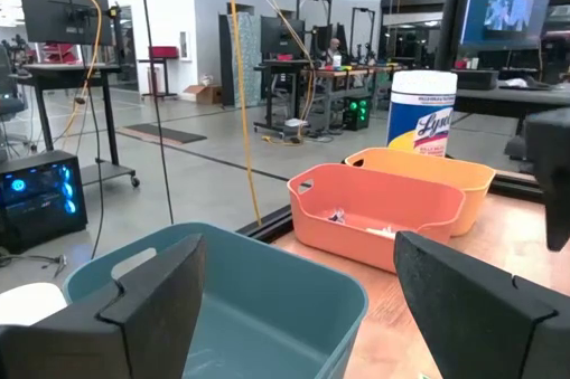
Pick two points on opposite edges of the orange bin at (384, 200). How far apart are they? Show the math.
Actual span ≈ 19.3 cm
Edges: (291, 202), (450, 234)
Span in the image = √((450 − 291)² + (234 − 202)²) = 162 px
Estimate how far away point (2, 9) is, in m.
3.270
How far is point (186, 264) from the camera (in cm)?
8.7
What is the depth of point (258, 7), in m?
4.685
